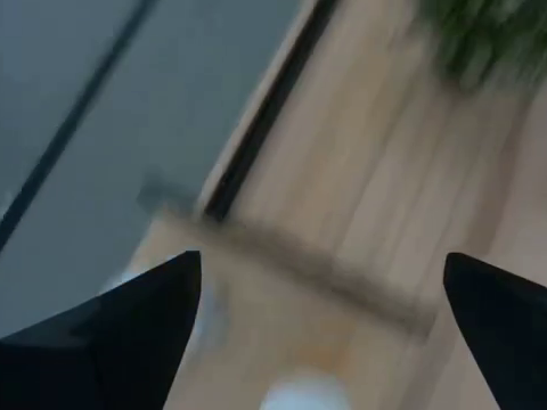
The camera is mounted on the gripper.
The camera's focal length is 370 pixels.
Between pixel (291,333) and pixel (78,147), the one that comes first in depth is pixel (291,333).
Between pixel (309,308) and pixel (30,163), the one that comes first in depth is pixel (309,308).
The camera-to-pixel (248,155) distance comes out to 0.428 m.
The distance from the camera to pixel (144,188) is 1.395 m.
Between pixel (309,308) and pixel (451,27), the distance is 0.238 m.
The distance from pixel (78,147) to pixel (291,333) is 1.497 m.
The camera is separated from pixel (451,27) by 0.277 m.
